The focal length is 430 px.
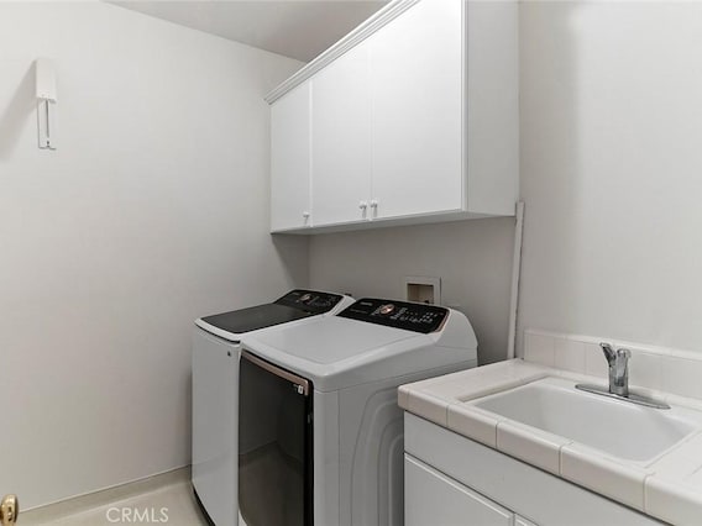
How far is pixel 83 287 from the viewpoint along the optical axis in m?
2.00

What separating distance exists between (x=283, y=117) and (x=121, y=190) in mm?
932

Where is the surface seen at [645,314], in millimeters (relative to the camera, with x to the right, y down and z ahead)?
(873, 152, 1281)

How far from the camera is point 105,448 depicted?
206cm

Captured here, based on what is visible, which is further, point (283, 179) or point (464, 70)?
point (283, 179)

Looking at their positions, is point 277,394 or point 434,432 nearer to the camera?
point 434,432

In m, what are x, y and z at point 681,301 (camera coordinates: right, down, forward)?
(0.92, 0.11, 1.21)

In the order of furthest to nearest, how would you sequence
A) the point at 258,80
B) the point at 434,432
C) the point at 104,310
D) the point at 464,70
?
1. the point at 258,80
2. the point at 104,310
3. the point at 464,70
4. the point at 434,432

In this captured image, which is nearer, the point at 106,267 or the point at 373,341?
the point at 373,341

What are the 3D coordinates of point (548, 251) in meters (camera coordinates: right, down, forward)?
(0.69, -0.04, 1.52)

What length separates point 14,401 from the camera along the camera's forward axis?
1.84m

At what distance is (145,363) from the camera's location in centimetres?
216

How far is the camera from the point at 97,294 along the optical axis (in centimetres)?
203

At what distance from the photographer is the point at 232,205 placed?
2438 mm

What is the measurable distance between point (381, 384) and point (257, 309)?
1.05m

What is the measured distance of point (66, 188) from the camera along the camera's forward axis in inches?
76.9

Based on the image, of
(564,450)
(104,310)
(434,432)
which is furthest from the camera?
(104,310)

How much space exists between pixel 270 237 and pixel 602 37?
1.86 meters

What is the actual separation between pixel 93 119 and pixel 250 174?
0.81 m

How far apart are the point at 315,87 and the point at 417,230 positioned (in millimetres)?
866

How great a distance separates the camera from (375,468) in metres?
1.29

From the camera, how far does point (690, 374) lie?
1178 mm

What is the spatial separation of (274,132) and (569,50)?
158 centimetres
